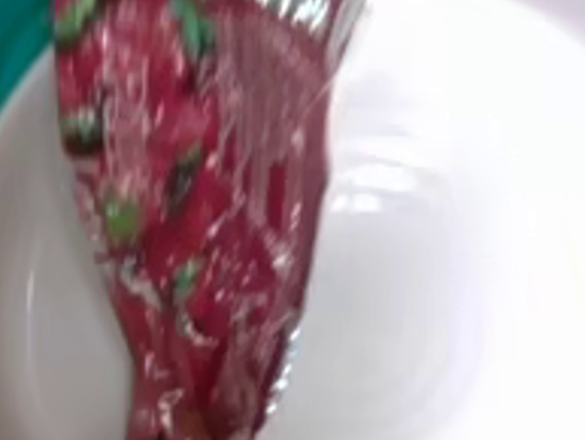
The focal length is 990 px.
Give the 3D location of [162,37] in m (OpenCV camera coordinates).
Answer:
(-0.025, -0.035, 0.191)

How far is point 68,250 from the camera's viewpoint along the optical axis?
0.733ft

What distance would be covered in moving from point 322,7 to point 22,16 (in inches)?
2.65

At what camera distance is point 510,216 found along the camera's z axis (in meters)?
0.231

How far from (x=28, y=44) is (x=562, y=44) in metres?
0.118

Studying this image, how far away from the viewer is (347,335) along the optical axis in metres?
0.233

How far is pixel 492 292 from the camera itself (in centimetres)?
23.3

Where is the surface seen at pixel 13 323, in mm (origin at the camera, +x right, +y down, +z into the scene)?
(-64, 24, 224)

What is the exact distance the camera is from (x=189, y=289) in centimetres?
20.7

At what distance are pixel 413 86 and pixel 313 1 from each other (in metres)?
0.035

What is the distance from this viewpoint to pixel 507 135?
22.7cm

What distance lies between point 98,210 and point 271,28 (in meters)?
0.051

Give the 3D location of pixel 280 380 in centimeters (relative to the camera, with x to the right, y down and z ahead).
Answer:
(-0.3, 3.6, 21.7)

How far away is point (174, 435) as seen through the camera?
217 mm

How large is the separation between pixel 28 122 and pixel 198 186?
1.57 inches

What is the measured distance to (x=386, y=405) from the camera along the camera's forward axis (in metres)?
0.236

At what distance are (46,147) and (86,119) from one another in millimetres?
20

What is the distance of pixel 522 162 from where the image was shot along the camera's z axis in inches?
8.98
